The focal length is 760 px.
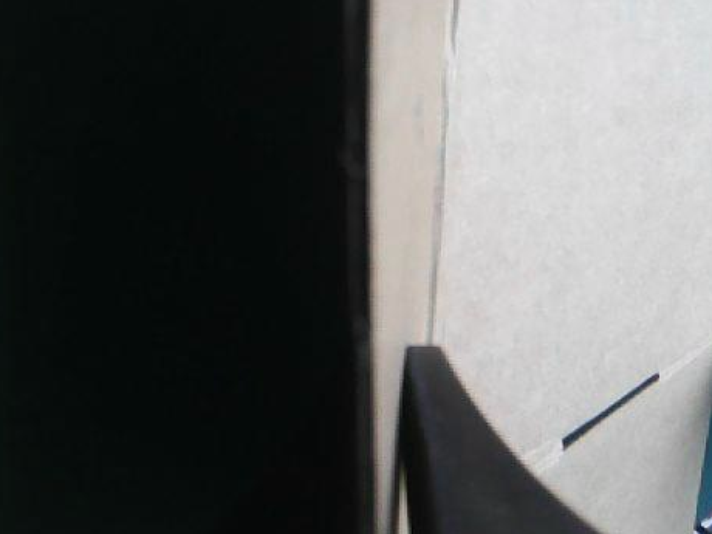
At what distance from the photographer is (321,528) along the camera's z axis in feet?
0.243

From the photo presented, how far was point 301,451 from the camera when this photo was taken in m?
0.089

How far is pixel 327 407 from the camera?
100 millimetres

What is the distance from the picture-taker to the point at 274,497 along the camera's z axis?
0.263ft

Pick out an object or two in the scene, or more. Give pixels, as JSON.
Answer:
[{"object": "box", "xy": [604, 152]}]

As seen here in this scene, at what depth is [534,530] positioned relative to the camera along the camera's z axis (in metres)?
0.072
